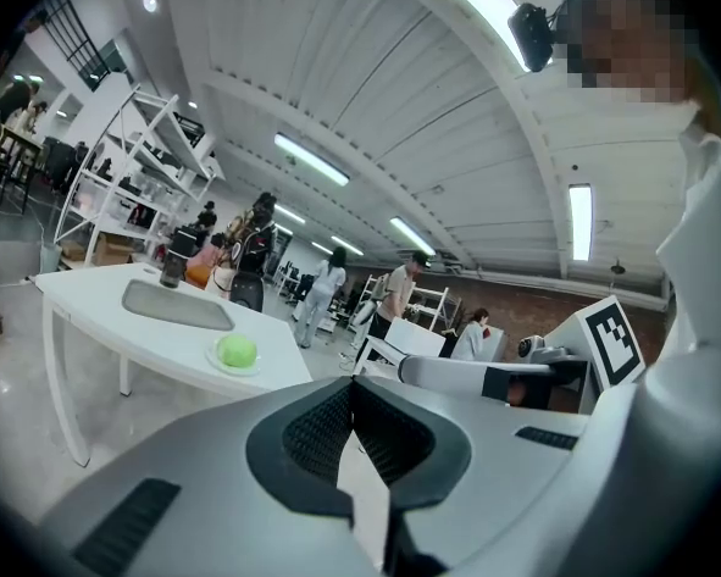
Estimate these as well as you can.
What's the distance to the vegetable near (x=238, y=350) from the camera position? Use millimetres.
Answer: 376
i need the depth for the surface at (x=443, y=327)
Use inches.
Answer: 150.9
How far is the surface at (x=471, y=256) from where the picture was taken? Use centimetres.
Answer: 375.4
